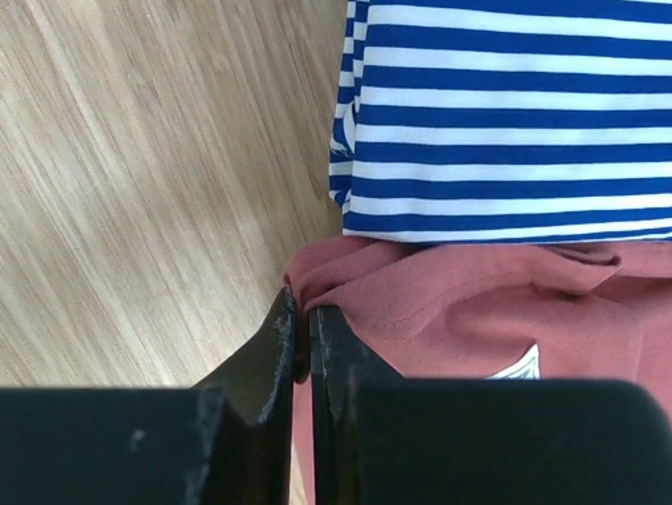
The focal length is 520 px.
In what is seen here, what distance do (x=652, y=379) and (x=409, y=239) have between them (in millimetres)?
148

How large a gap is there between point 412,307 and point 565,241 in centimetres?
5.4

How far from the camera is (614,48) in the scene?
141mm

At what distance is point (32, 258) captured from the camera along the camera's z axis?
0.162m

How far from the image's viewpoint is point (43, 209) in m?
0.157

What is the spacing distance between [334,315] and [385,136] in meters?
0.049

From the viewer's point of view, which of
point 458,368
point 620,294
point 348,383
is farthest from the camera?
point 620,294

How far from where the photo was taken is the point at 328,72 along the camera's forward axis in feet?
0.516

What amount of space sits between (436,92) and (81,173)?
107 millimetres

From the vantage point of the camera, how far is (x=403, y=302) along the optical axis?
15.3cm

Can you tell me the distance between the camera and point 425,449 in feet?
0.105

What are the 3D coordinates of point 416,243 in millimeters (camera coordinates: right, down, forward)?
(23, -3, 151)

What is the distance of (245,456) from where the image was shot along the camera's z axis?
1.81 inches

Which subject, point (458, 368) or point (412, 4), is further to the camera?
point (458, 368)

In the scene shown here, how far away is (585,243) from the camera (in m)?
0.176

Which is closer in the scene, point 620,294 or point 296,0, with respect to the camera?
point 296,0

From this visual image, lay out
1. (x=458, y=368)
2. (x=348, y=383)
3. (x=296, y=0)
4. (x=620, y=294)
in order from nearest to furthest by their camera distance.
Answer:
(x=348, y=383)
(x=296, y=0)
(x=458, y=368)
(x=620, y=294)

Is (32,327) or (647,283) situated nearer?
(32,327)

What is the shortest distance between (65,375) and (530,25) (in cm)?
18.4

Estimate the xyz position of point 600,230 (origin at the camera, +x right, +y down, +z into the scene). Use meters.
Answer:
(0.081, -0.007, 0.161)

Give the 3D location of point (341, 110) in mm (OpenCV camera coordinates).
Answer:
(2, -41, 151)

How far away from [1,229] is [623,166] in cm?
18.7

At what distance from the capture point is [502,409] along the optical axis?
33mm
